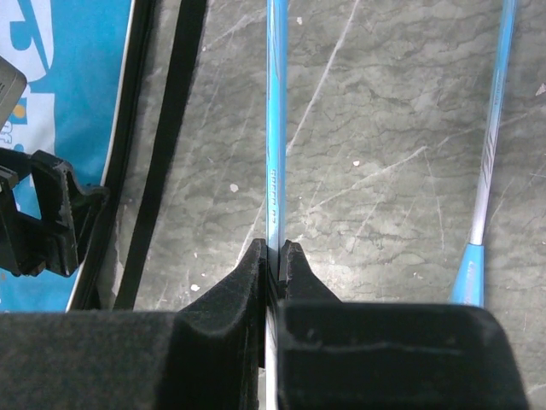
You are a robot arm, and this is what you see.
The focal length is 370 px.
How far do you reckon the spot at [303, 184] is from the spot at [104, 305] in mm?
234 millimetres.
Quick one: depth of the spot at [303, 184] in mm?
271 millimetres.
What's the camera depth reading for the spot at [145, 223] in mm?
331 millimetres.
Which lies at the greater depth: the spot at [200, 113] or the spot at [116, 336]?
The spot at [200, 113].
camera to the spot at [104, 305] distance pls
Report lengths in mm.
364 millimetres.
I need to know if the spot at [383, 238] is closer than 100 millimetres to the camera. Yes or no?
No.
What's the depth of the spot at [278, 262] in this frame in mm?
117 millimetres.
